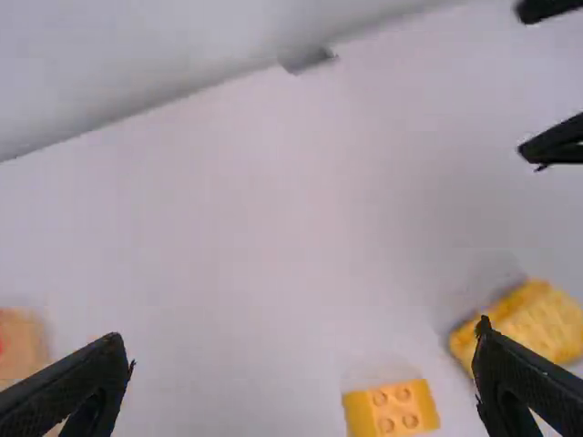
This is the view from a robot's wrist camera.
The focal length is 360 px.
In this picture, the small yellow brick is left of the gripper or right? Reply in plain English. Right for the small yellow brick.
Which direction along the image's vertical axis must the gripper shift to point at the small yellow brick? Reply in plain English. Camera frame says down.
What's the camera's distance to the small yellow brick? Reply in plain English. Estimated at 23.7 cm.
